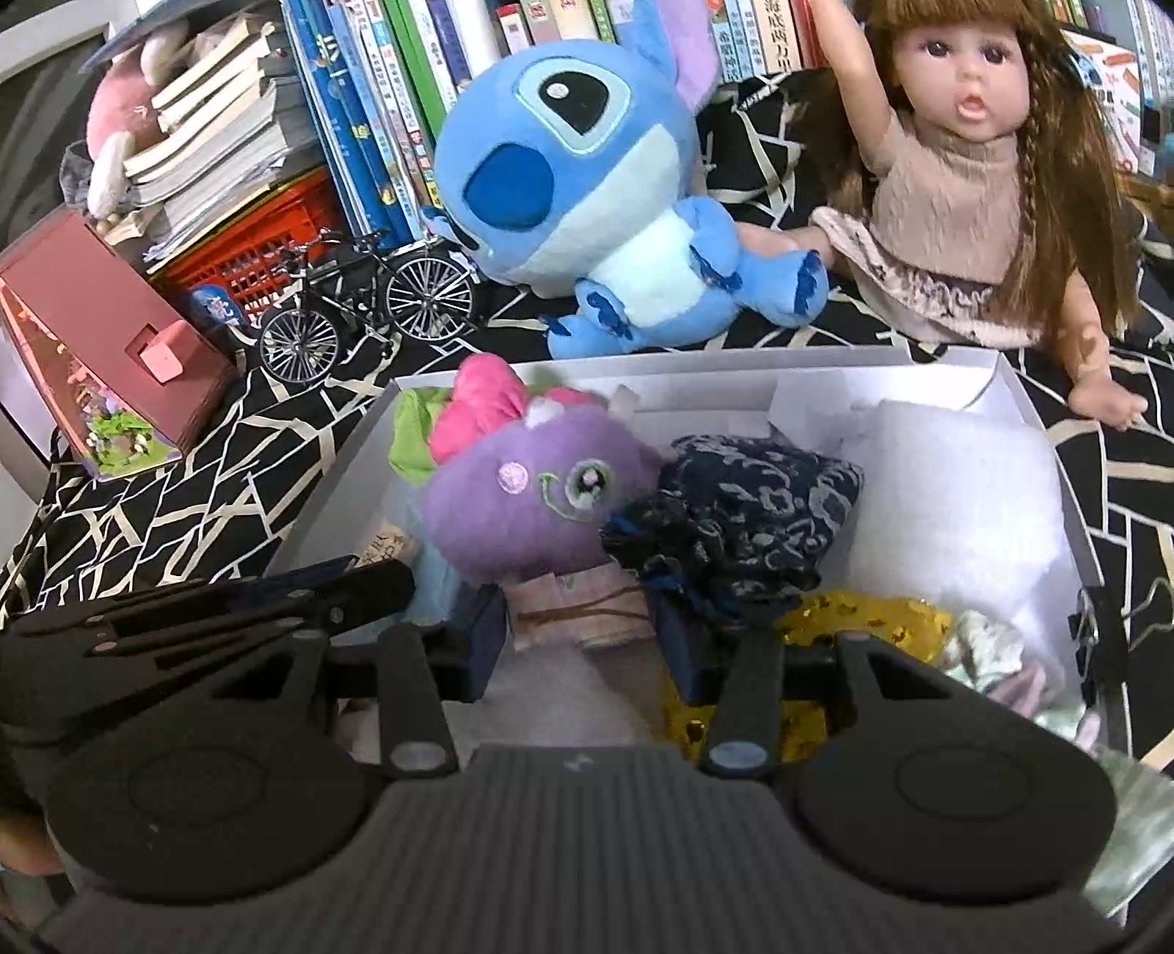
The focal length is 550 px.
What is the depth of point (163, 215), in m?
0.338
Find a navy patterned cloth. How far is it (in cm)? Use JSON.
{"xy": [739, 525], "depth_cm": 13.8}
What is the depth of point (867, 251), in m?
0.255
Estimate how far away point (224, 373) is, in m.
0.417
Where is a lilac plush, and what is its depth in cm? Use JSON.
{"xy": [519, 505], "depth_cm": 15.1}
